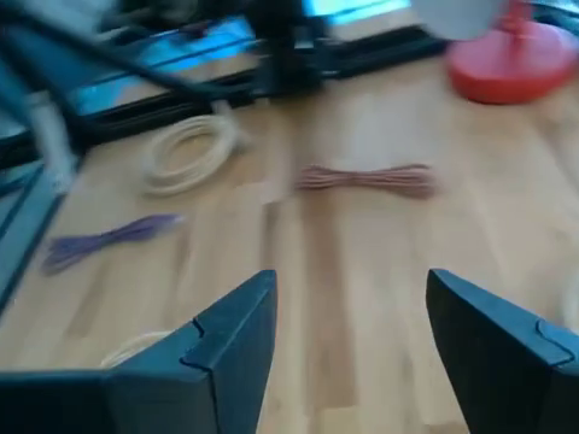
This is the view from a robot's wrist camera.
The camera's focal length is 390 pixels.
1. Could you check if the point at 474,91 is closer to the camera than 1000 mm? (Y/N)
Y
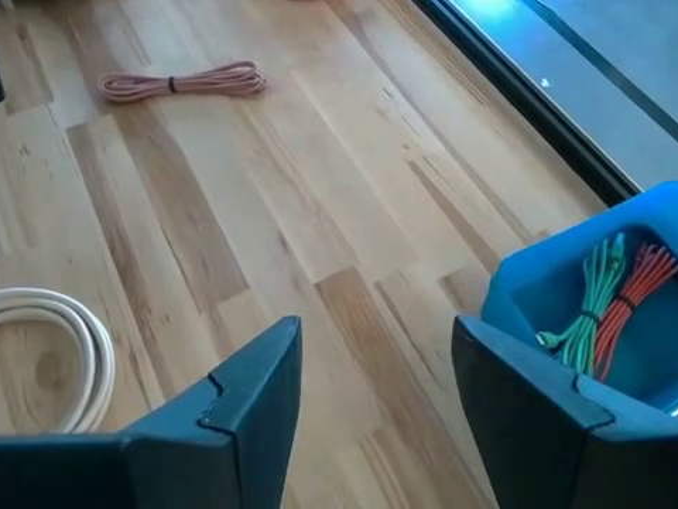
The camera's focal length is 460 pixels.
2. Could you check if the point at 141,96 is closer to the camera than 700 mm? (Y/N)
Y
